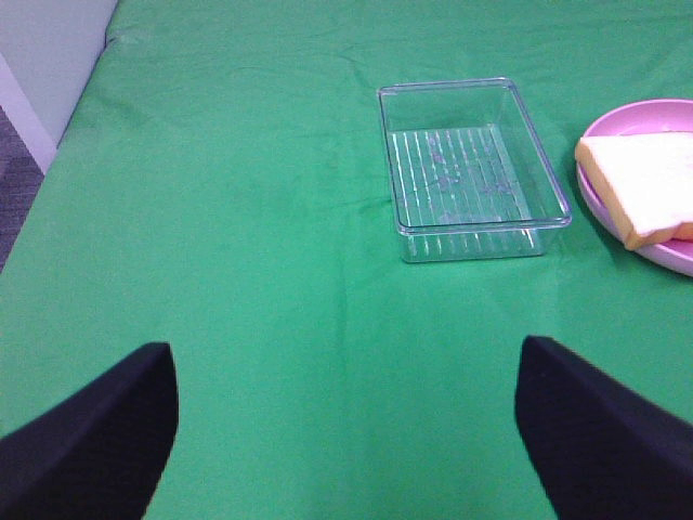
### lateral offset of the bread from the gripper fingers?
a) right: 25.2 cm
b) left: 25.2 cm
a)

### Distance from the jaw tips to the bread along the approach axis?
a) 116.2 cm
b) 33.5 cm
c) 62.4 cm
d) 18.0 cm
b)

